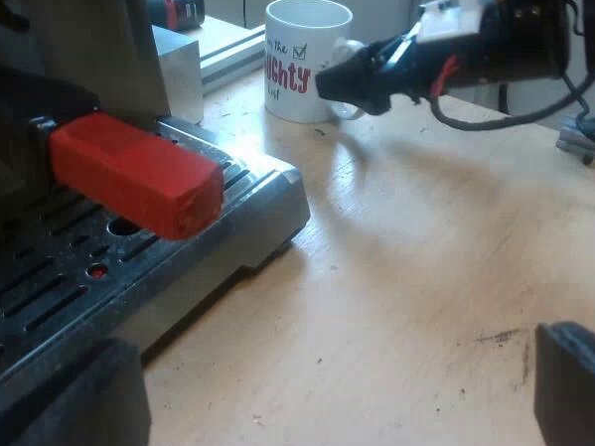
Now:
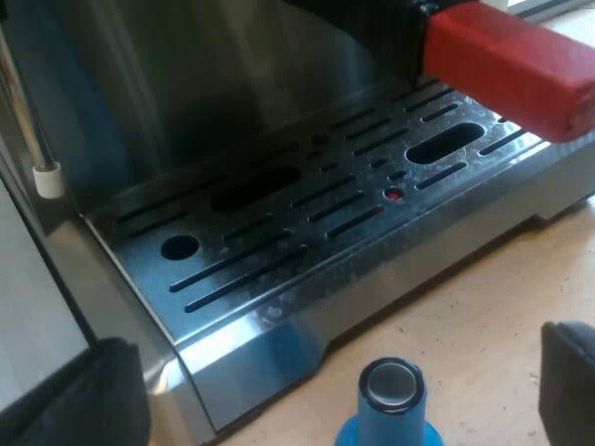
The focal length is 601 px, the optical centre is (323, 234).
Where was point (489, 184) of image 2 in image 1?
[193, 246]
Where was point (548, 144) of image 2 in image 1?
[243, 200]
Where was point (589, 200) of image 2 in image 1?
[293, 240]
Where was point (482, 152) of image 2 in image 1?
hidden
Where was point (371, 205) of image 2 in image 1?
[74, 286]
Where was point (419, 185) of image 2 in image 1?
[124, 257]
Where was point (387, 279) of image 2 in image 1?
hidden
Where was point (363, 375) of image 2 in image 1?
out of view
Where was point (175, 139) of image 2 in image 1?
out of view
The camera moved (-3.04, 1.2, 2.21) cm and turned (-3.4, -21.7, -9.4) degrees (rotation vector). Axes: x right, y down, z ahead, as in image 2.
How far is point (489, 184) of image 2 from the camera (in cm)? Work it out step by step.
Match in image 1: (193, 246)
Lens distortion: small
With the camera's turn undone = (193, 246) rotated by (3.4, 21.7, 9.4) degrees = (425, 208)
Disparity in x = 425 - 489 = -64 px
Pixels from centre = 425 - 323 = 102 px
Depth = (focal length * move right - pixels from centre * move ahead) / disparity = (601 * (-3.04) - 102 * 2.21) / (-64) = (-1827.04 - 225.42) / (-64) = -2052.46 / (-64) = 32.1 cm
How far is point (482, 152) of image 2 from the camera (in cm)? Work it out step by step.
Match in image 1: hidden, so can't triangulate
Depth ~ 35.0 cm
